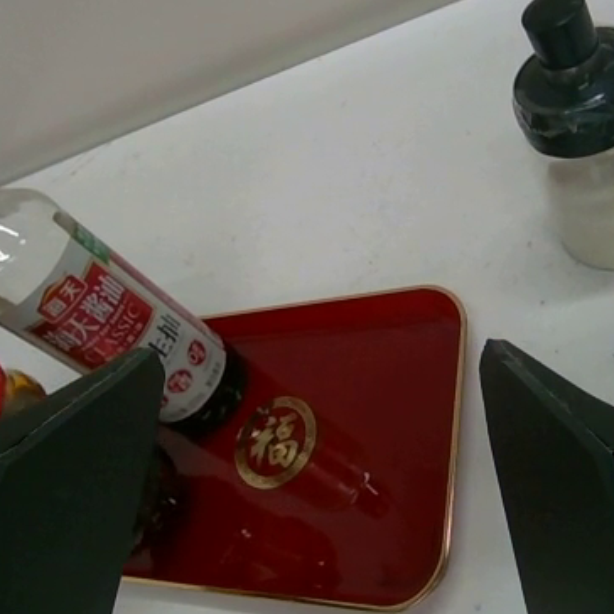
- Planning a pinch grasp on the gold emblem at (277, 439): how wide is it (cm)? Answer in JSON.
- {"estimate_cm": 5.5}
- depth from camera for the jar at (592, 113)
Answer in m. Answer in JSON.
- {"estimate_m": 0.267}
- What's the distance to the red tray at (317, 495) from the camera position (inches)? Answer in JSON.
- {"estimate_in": 13.8}
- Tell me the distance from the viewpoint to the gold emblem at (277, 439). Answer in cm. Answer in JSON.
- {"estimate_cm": 38.3}
